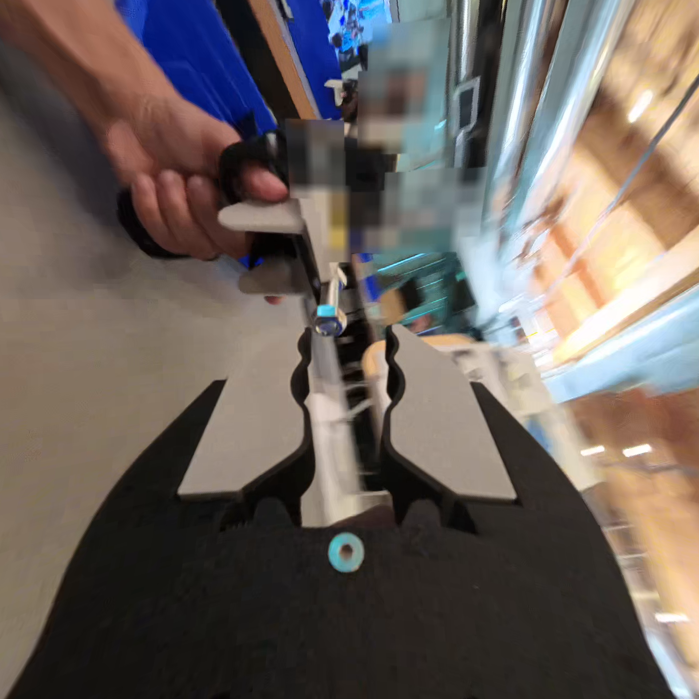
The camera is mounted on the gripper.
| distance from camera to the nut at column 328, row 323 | 148 mm |
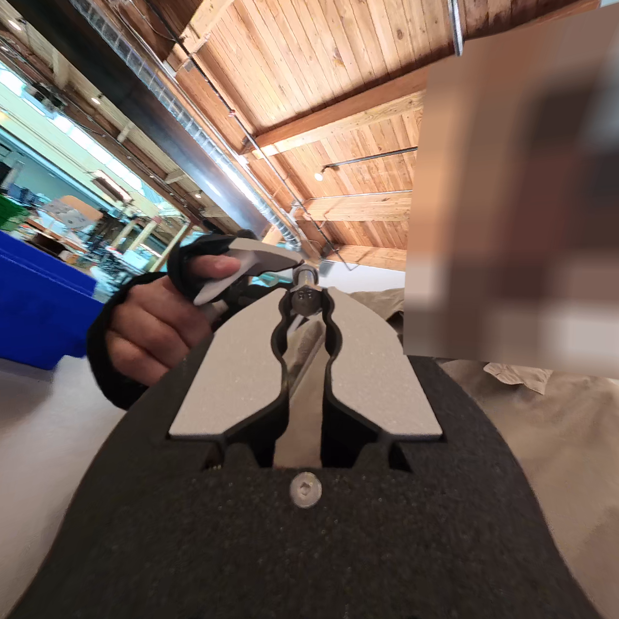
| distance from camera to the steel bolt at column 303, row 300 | 130 mm |
